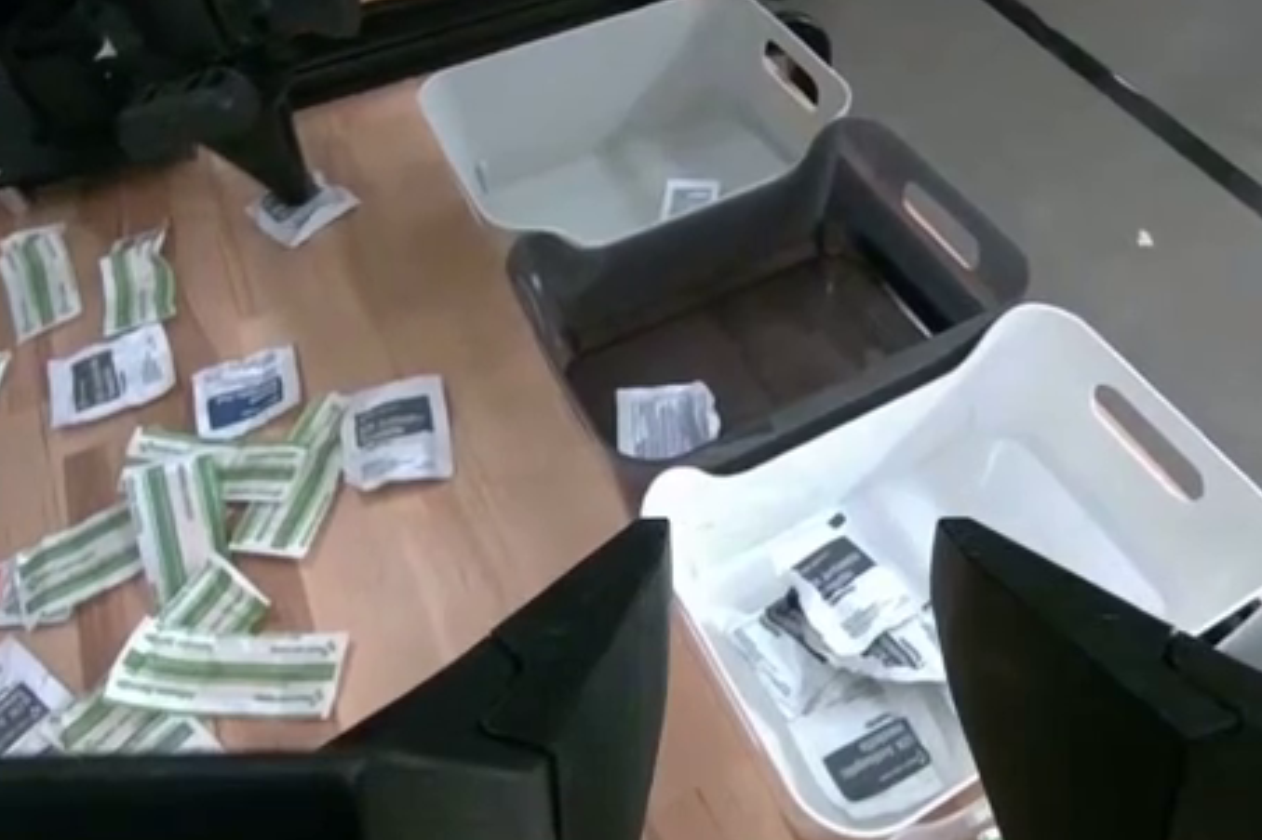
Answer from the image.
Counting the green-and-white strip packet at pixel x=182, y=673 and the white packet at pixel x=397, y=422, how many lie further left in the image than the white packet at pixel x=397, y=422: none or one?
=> One.
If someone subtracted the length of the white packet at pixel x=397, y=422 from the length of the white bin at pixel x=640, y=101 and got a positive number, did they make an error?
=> No.
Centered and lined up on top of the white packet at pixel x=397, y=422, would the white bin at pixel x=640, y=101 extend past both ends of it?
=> Yes.
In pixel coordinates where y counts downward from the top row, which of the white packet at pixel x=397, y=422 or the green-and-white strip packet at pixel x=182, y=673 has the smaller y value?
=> The white packet.
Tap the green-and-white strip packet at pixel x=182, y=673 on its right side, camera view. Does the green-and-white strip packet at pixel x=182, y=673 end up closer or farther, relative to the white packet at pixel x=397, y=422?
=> Farther.
